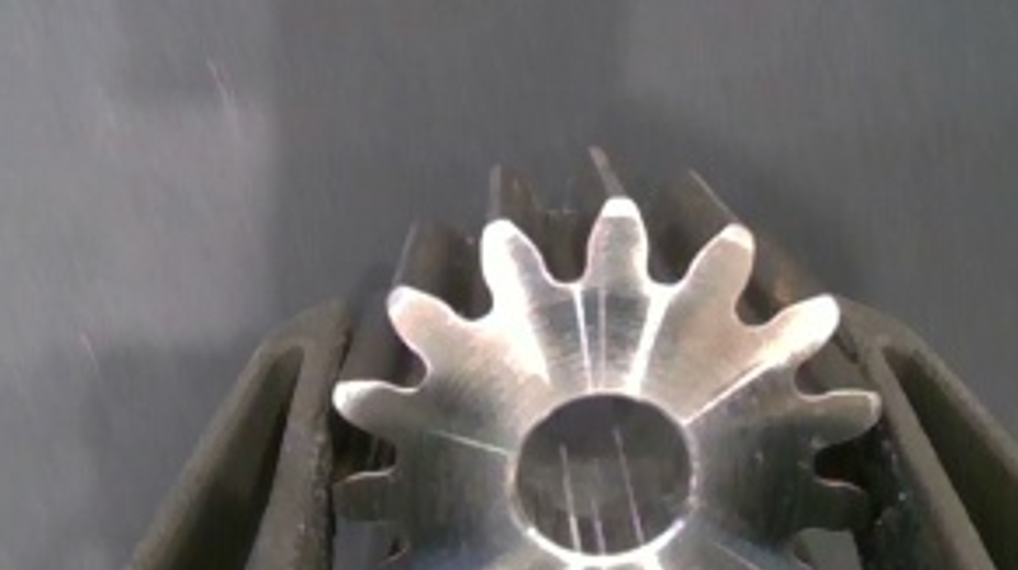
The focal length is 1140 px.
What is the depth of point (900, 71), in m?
0.146
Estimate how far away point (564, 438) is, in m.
0.104
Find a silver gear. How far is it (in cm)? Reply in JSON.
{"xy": [596, 543], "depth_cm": 10.4}
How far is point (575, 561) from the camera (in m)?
0.103
